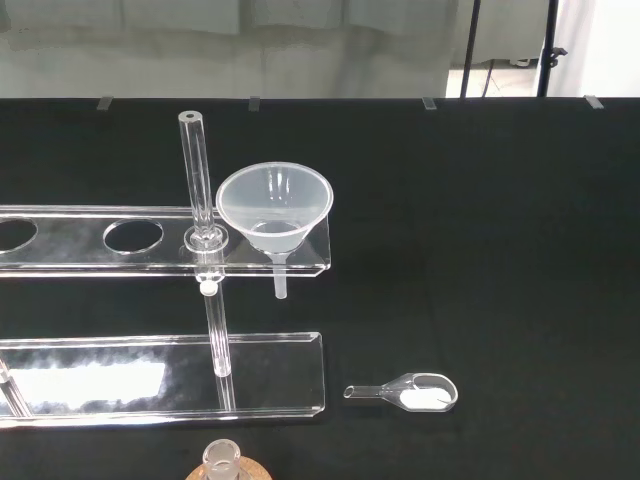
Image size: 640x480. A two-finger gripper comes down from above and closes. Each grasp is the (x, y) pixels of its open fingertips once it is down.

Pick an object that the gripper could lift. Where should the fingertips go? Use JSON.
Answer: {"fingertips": [[375, 386], [465, 395]]}

